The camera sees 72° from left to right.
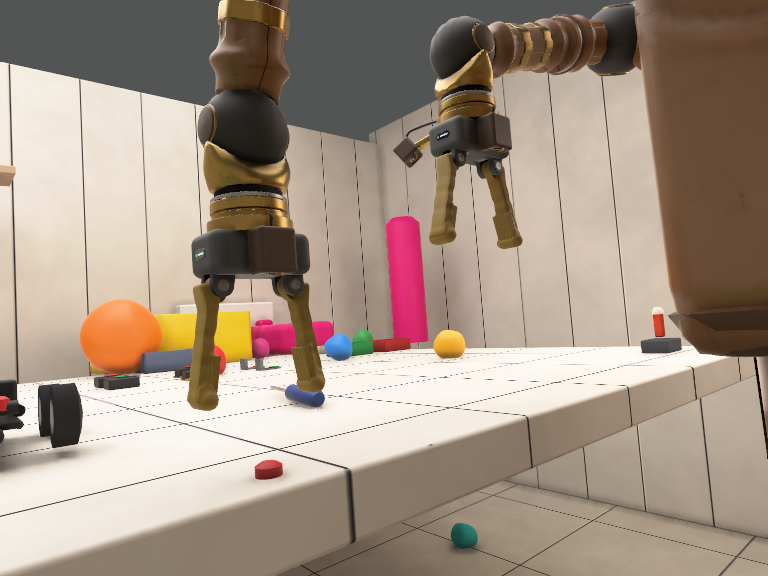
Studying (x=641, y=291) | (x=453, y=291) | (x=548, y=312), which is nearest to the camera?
(x=641, y=291)

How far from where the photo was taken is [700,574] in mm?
1637

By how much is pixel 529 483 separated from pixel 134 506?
2500 mm

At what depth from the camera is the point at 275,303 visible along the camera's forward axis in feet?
9.141

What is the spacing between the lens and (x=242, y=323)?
2092mm

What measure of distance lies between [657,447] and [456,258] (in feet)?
4.354

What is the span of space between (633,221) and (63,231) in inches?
92.98

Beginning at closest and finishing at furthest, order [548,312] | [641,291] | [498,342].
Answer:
[641,291]
[548,312]
[498,342]

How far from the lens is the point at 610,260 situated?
2.245 metres

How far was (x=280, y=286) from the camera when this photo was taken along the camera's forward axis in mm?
448

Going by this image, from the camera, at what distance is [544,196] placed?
248.1 cm

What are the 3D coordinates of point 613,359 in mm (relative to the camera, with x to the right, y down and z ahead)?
(494, 154, 1128)

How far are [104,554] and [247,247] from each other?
0.220m

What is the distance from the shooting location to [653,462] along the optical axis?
2.121 m

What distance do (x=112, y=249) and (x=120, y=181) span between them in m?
0.311

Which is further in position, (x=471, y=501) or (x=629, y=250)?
(x=471, y=501)

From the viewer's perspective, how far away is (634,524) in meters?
2.043

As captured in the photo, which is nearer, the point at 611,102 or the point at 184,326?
the point at 184,326

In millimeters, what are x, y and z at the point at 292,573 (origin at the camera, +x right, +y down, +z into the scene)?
(-321, 1002, 1840)

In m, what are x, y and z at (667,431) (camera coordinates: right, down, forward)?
(1.124, 0.569, 2.079)

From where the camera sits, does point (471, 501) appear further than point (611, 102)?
Yes

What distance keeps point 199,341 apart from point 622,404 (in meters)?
0.594

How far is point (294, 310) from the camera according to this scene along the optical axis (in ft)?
1.492
